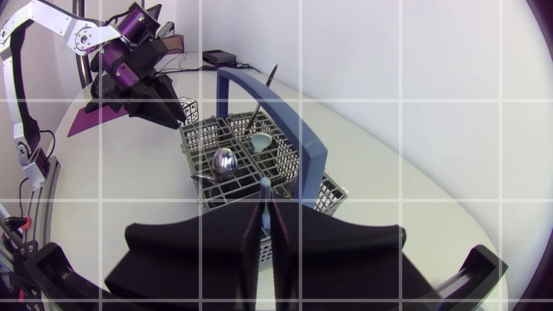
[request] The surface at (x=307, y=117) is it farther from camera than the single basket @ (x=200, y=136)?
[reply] yes
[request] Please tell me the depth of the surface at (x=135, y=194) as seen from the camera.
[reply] 30.7 cm or so.
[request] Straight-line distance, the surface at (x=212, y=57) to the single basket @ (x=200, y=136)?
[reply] Around 86.8 cm.
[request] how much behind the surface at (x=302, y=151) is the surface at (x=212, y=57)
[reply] I'd say 84.6 cm.
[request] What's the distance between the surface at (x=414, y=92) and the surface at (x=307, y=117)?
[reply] approx 33.7 cm
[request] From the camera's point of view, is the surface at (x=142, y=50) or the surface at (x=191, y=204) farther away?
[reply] The surface at (x=191, y=204) is the farther one.
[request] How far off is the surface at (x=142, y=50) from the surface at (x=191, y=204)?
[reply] approx 26.6 cm
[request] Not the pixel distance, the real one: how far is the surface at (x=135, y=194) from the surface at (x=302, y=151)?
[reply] ~34.3 cm
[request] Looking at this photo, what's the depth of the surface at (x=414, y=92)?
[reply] It's 41.3 cm away.
